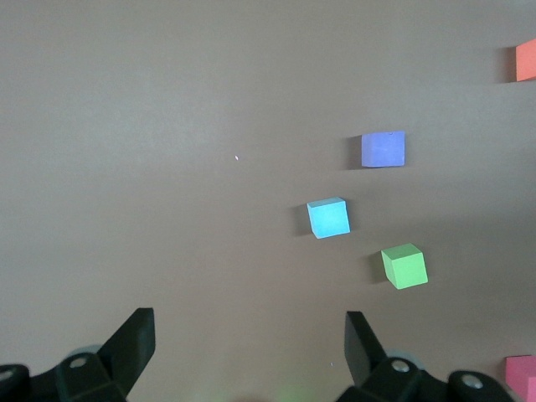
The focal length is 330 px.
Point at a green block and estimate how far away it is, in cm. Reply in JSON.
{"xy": [404, 265], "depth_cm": 59.6}
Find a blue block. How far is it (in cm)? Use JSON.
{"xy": [328, 215], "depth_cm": 58.2}
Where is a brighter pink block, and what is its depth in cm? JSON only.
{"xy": [520, 366], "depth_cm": 66.9}
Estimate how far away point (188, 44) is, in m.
0.584
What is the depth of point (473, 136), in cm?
62.0
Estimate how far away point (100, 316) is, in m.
0.664
